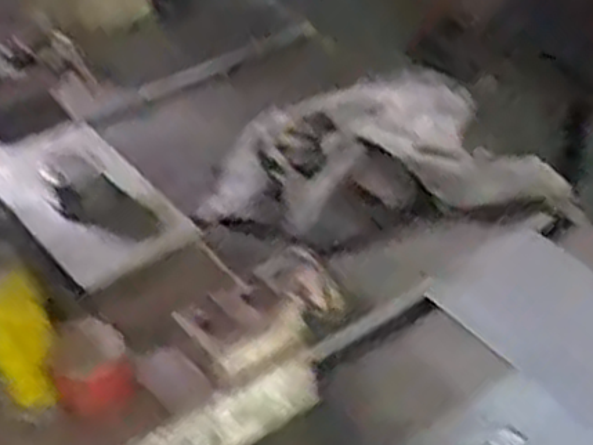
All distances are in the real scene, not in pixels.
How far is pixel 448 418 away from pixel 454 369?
5.0 cm

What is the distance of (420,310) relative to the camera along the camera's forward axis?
2.570 ft

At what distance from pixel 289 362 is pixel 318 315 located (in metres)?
0.033

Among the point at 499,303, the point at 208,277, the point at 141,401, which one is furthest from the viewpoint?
the point at 499,303

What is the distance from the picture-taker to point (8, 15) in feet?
3.422

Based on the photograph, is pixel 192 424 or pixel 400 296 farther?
pixel 400 296

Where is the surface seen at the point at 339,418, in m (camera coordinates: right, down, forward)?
(0.030, 0.140, 0.711)

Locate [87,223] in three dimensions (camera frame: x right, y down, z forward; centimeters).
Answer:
(-13.0, 0.2, 66.1)

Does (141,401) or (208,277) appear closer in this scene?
(141,401)

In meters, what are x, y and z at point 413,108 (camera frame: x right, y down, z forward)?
(0.099, -0.096, 0.846)

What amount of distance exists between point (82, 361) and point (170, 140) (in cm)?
40.0

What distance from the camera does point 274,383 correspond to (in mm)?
588

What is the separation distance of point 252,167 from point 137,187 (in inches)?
8.77

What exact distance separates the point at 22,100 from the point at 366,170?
27.4 centimetres

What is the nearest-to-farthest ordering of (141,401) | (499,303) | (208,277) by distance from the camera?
(141,401)
(208,277)
(499,303)

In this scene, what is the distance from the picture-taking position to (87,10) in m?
1.088

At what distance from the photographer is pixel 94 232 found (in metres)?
0.655

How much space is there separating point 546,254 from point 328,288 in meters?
0.299

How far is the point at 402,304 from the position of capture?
78.0 cm

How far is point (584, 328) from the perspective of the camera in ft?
2.478

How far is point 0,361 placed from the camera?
1.781 ft

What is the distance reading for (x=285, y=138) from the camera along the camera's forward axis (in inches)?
36.36

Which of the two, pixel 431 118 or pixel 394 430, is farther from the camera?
pixel 431 118
